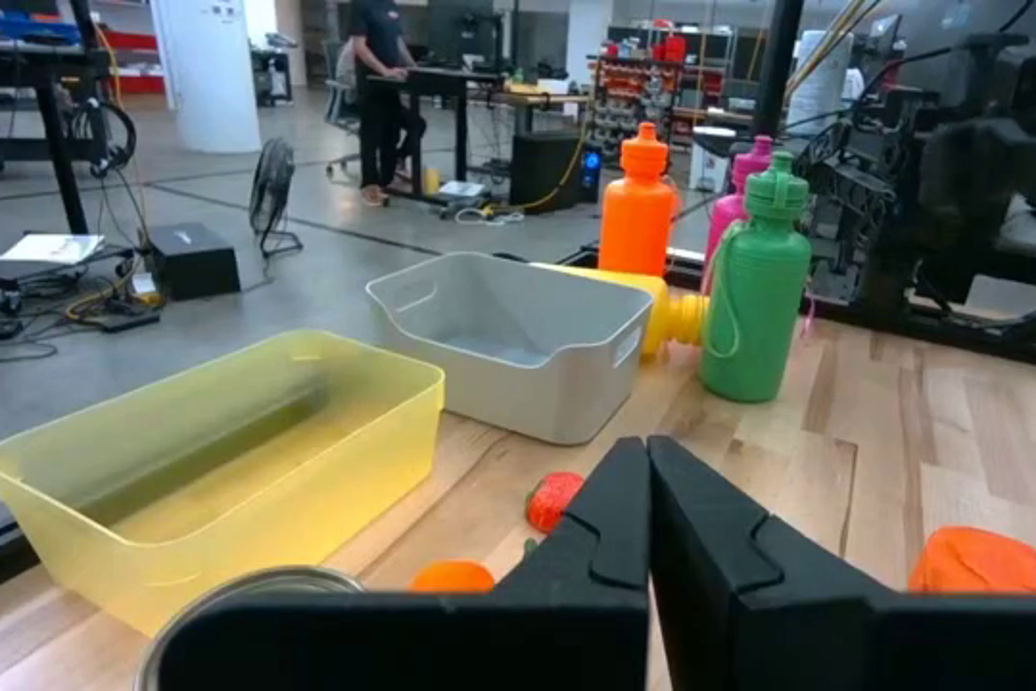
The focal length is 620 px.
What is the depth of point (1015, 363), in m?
0.643
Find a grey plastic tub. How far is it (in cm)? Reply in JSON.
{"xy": [528, 329], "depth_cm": 55.6}
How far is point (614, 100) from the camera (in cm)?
460.6
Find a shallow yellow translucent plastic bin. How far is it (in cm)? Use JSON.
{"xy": [208, 480], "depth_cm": 36.0}
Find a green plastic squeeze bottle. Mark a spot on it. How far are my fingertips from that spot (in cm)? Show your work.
Where the fingertips would meet: at (648, 460), depth ≈ 11.0 cm
Green plastic squeeze bottle: at (762, 262), depth ≈ 46.6 cm
Ahead = object depth - fingertip depth = 46.6 - 11.0 = 35.6 cm
Right of the fingertips ≈ 11.9 cm
Down from the fingertips ≈ -8.6 cm
Straight-line distance = √(ahead² + right² + down²) = √(35.6² + 11.9² + (-8.6)²) = 38.5 cm
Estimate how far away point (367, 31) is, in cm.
358.7
